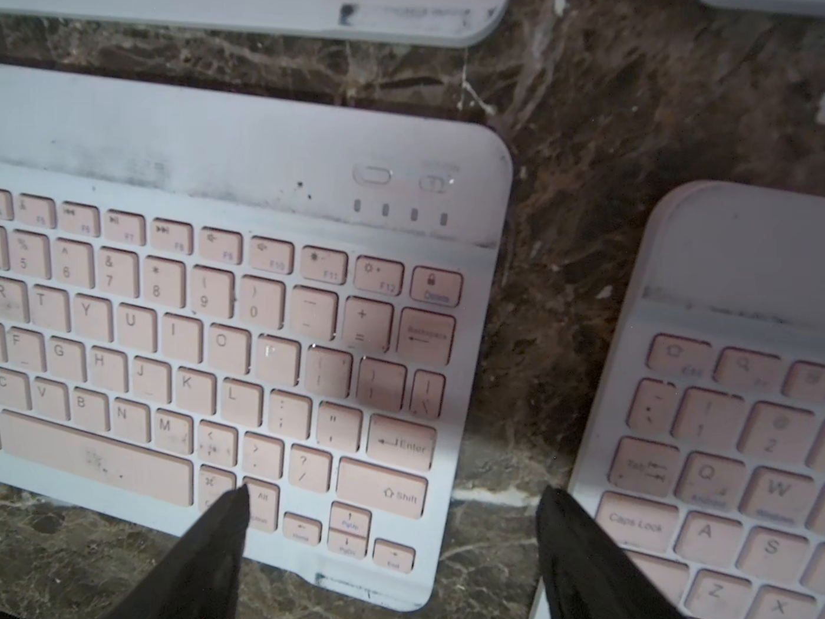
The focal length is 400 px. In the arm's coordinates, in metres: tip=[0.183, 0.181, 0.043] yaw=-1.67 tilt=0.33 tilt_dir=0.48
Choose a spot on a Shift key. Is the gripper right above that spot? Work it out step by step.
Shift key: pixel (382, 489)
Going straight down, the gripper lands at: (411, 431)
Error right in the image ≈ -0.010 m
Error up in the image ≈ -0.021 m
Image right, in the arm's axes = (cos(yaw), sin(yaw)) = (cos(-1.67), sin(-1.67)) = (-0.099, -0.995)
Image up, in the arm's axes = (-sin(yaw), cos(yaw)) = (0.995, -0.099)
Move = error right × image right + error up × image up = -0.010 × (-0.099, -0.995) + (-0.021) × (0.995, -0.099) = (-0.020, 0.012) m
Target = tip + move = (0.183, 0.181) + (-0.020, 0.012) = (0.163, 0.193) m
Distance to move = √((-0.020)² + 0.012²) = 0.023 m
Lined up (within 0.02 m)? 0.023 ≥ 0.02, so no
